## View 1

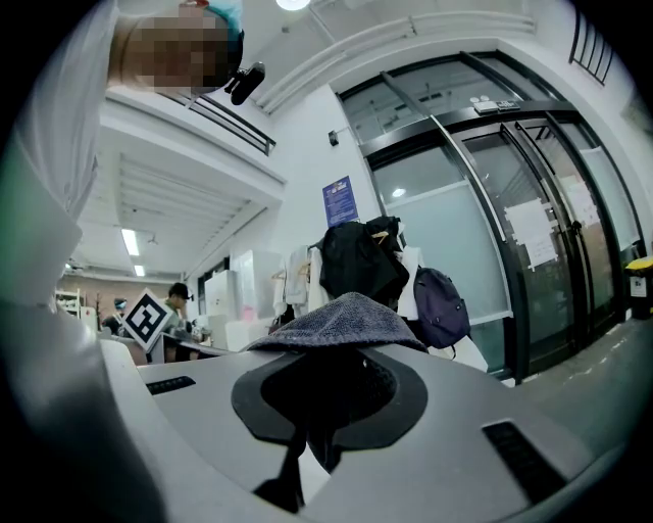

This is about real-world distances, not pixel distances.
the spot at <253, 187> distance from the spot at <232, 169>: 1.0 feet
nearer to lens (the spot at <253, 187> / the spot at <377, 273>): The spot at <377, 273>
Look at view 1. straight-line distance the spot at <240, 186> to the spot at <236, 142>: 1.6 feet
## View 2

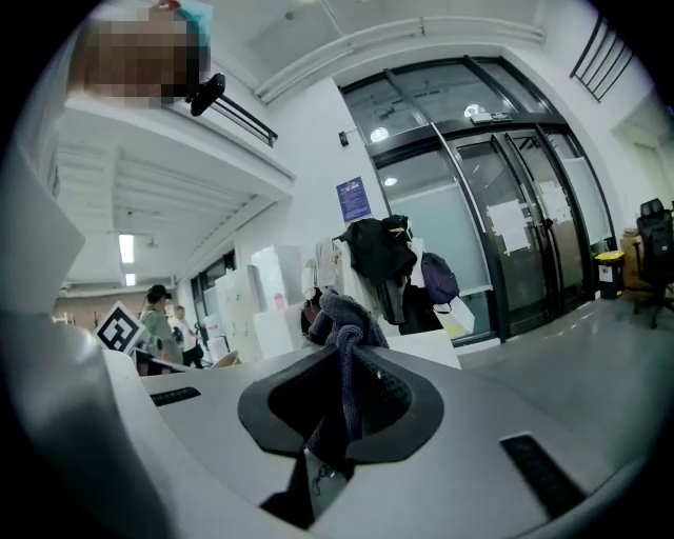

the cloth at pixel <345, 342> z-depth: 0.3 feet
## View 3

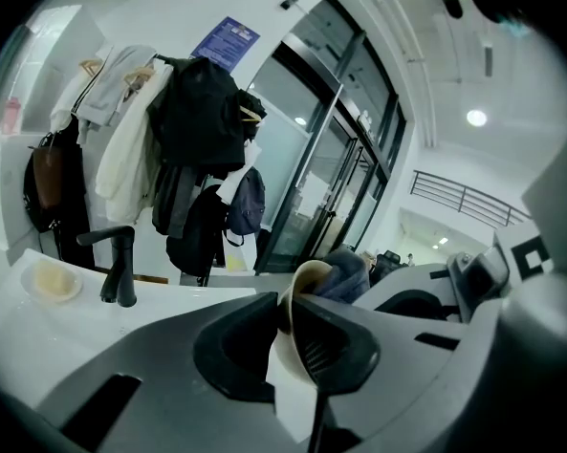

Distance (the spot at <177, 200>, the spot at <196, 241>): 0.7 feet
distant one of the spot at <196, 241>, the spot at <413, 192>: The spot at <413, 192>
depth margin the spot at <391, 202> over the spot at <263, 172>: 4.9 feet
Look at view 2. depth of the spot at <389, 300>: 3.8 feet
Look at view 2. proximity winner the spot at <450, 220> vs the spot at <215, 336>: The spot at <450, 220>
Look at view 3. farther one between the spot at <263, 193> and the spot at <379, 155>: The spot at <379, 155>
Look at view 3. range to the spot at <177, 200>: 1.8 feet
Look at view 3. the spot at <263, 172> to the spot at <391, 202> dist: 10.3 feet
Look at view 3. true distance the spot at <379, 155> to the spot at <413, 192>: 7.6 feet
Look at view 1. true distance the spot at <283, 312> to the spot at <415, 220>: 4.7 feet
